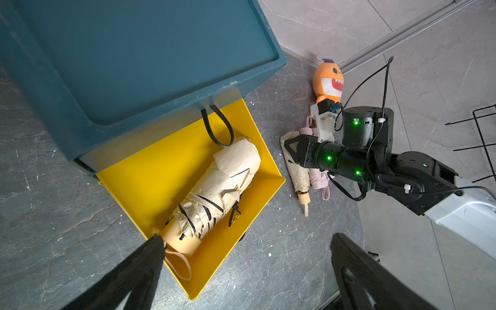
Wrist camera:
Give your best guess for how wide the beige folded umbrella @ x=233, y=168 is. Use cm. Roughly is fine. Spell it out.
six centimetres

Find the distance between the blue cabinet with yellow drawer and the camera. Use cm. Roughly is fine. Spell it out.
nine centimetres

